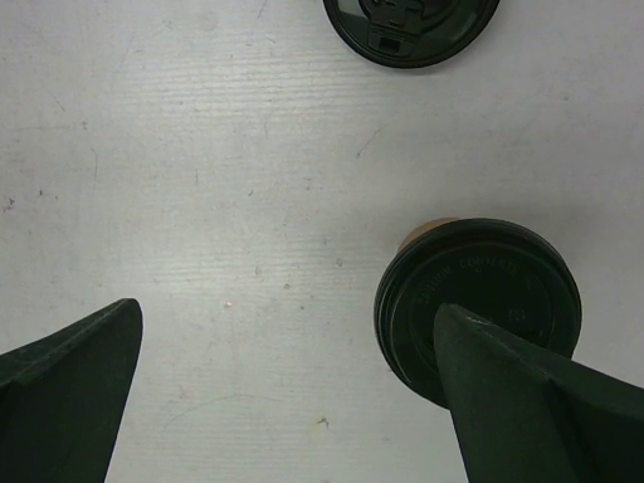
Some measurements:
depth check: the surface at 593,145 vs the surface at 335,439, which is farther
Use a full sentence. Ranking the surface at 593,145 and the surface at 335,439 by depth, the farther comes out as the surface at 335,439.
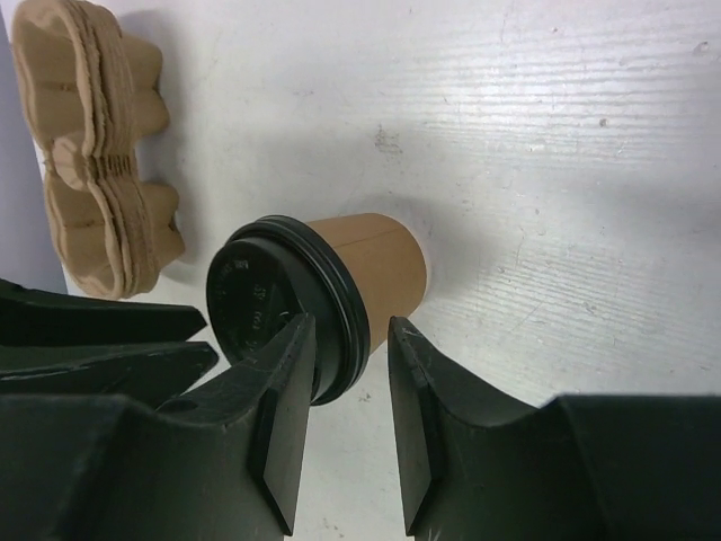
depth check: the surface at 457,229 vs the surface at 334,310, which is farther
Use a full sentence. Ranking the surface at 457,229 and the surface at 334,310 by depth, the farther comes out as the surface at 457,229.
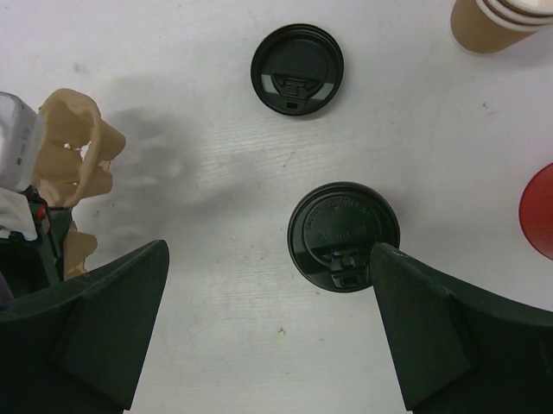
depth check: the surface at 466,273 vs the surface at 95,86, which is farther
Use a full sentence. Ranking the surface at 466,273 and the surface at 95,86 by depth, the farther comes out as the surface at 95,86.
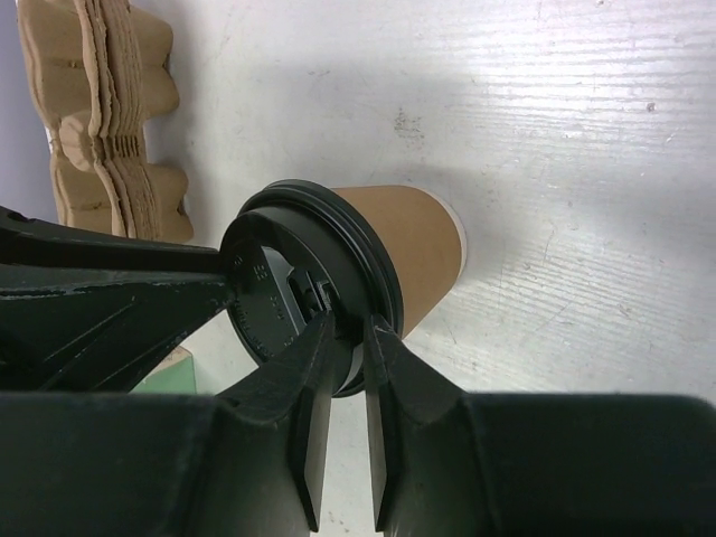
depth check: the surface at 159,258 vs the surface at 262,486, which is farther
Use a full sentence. Ranking the surface at 159,258 and the surface at 262,486 by depth, the farther comes out as the surface at 159,258.
